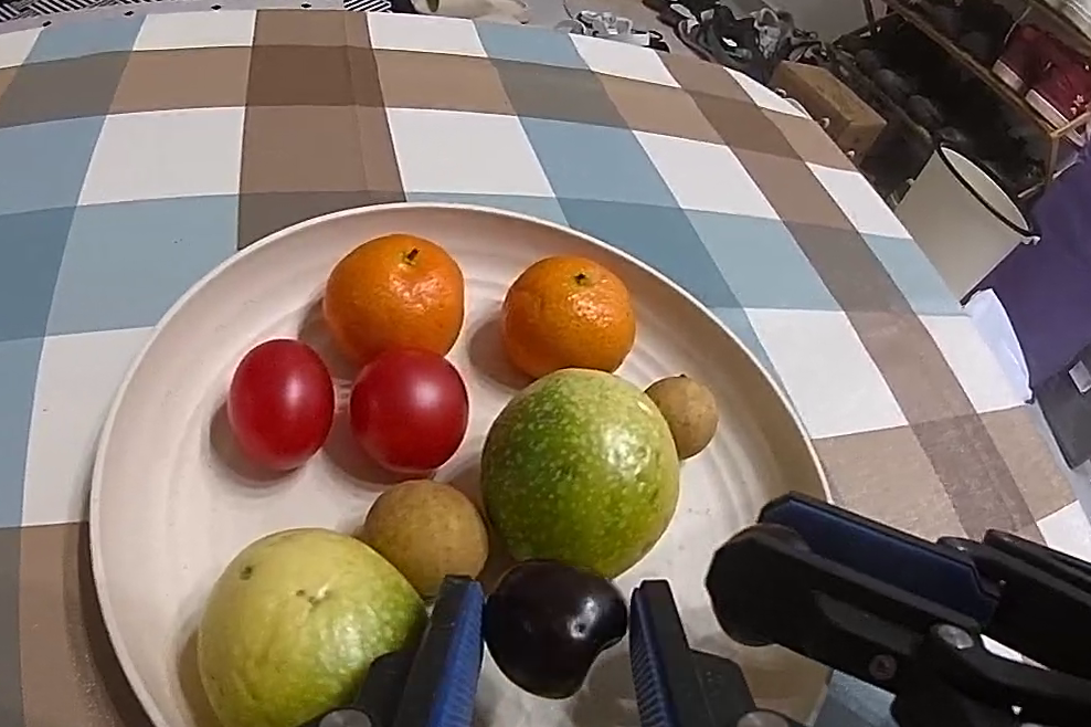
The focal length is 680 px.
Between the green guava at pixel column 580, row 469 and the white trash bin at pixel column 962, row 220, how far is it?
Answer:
119.7 centimetres
